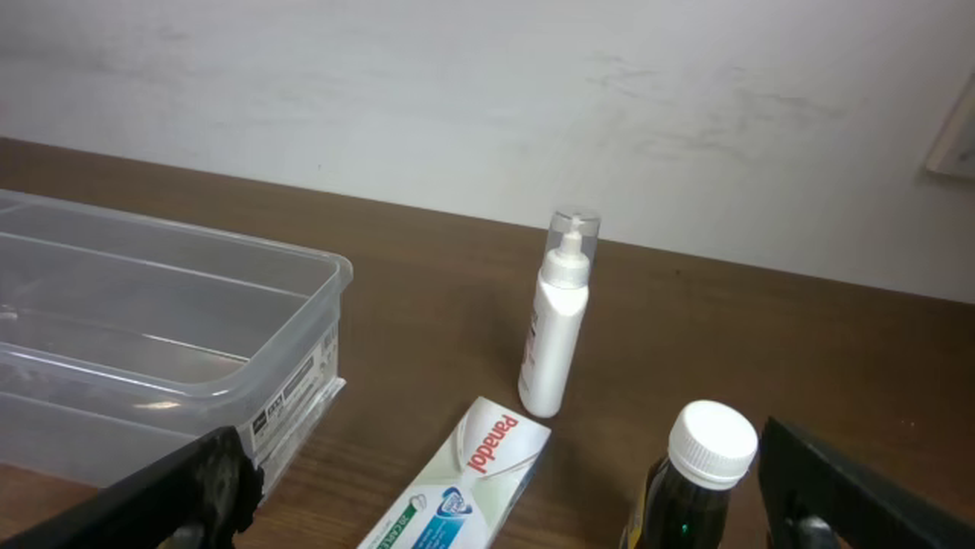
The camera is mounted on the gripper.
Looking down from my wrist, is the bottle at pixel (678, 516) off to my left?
nope
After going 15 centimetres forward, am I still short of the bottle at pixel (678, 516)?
nope
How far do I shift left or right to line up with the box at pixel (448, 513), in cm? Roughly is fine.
left 2 centimetres
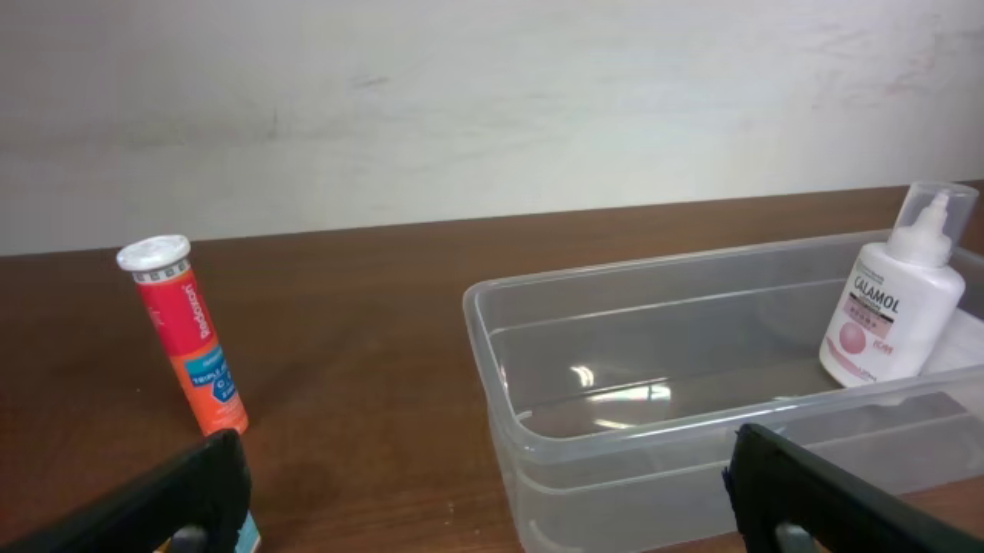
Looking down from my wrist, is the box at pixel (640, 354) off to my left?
nope
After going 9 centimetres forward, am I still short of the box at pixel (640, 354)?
yep
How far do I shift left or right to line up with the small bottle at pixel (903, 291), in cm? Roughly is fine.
right 25 centimetres
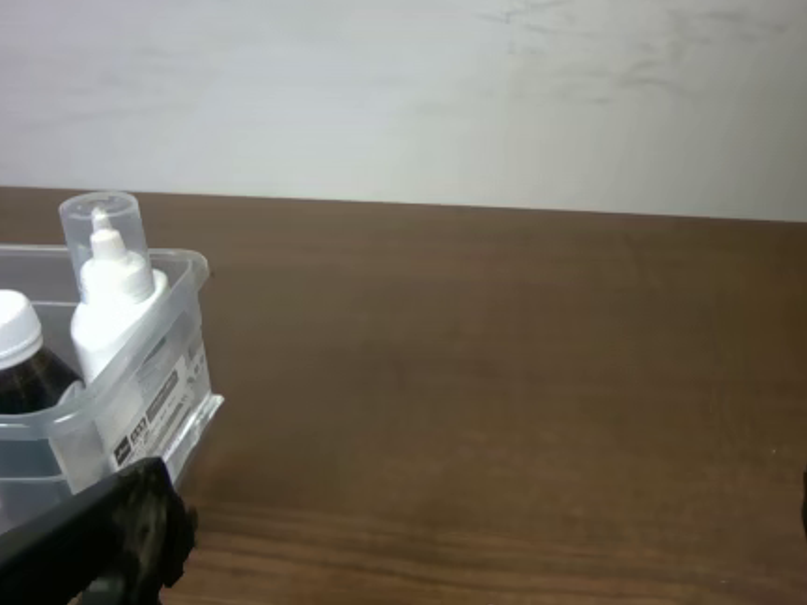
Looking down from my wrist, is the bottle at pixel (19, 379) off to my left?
yep
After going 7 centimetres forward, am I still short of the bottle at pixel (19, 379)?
yep
